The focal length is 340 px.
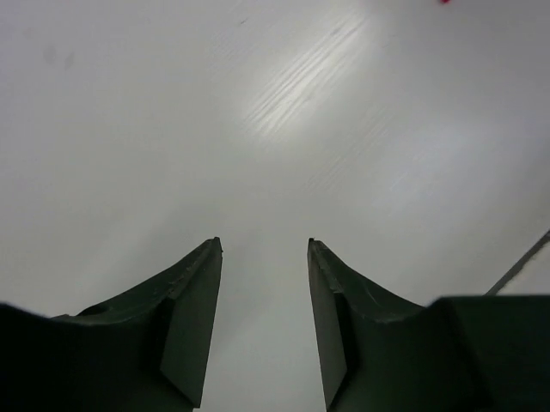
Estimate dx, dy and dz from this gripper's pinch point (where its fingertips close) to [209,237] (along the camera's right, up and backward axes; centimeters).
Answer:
(-6.0, -1.2, -17.8)

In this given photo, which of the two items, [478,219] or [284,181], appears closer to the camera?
[284,181]

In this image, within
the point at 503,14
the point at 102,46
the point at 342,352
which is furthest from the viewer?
the point at 503,14

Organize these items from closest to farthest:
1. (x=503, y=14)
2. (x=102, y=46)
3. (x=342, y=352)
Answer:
(x=342, y=352) < (x=102, y=46) < (x=503, y=14)

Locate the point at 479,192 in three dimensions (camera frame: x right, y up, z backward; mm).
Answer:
(215, 14, -355)

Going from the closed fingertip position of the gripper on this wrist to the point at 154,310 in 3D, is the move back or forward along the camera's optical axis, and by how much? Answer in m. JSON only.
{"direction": "back", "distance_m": 0.075}

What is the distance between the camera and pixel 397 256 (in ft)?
1.159

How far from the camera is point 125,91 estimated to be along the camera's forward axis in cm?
30.2

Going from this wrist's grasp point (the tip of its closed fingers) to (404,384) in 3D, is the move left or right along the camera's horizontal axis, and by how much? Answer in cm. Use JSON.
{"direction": "right", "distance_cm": 2.5}

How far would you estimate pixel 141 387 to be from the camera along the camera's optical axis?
69 mm

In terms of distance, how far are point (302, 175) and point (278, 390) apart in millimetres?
229

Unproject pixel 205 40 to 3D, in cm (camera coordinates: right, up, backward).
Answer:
(-6.6, 15.1, -30.5)

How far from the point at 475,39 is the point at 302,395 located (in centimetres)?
41.0

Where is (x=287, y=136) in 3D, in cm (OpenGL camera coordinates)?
(0.9, 6.8, -32.4)

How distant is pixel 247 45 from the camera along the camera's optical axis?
1.015ft

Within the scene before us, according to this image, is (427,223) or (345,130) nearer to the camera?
(345,130)

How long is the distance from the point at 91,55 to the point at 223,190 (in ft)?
0.543

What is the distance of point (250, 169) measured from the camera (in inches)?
12.75

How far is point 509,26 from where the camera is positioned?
13.22 inches

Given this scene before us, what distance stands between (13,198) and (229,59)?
0.234 meters

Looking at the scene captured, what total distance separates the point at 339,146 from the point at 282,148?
2.22 inches

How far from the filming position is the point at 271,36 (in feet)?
1.019

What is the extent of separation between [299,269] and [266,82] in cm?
18.5

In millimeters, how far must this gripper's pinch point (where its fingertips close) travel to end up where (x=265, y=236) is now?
185

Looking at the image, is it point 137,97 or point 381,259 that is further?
point 381,259

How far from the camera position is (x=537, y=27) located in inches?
13.36

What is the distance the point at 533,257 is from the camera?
0.368 m
